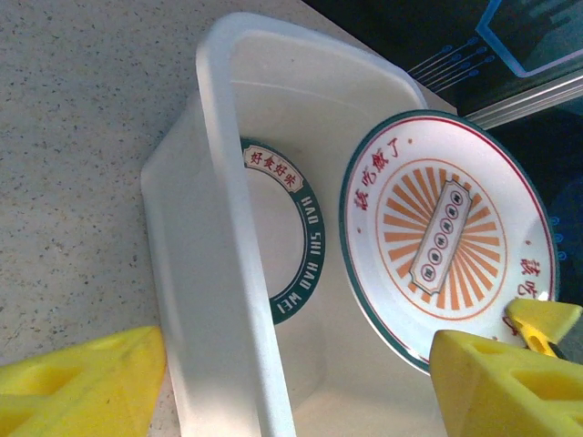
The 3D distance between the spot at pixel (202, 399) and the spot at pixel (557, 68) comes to 0.87 meters.
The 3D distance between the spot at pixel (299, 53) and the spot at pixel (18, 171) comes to 0.23 meters.
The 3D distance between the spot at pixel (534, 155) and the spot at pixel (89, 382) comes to 0.93 meters.
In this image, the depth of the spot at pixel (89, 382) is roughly 0.06 meters.
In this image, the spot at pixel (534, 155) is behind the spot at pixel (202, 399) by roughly 0.53 meters.
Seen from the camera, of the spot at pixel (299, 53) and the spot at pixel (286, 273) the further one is the spot at pixel (286, 273).
